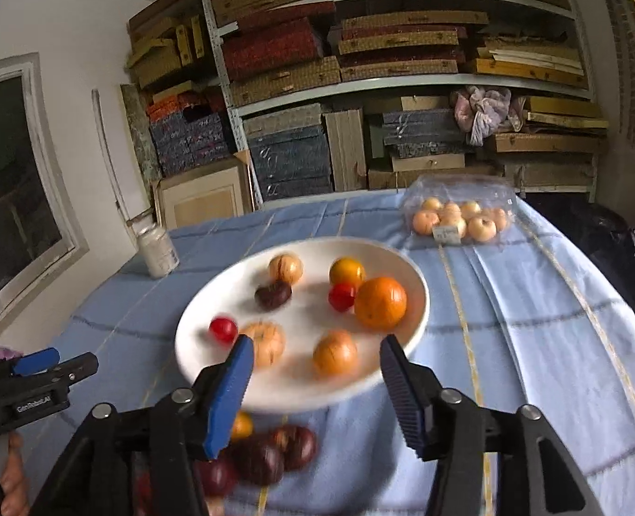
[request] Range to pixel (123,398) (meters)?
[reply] 0.232 m
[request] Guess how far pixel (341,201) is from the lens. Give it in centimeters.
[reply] 60.2 cm
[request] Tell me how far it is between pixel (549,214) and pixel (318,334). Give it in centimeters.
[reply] 141.6 cm
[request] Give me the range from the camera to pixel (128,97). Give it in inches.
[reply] 48.1 in
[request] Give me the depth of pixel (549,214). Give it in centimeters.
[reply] 105.1 cm
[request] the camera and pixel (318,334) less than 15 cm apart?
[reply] No
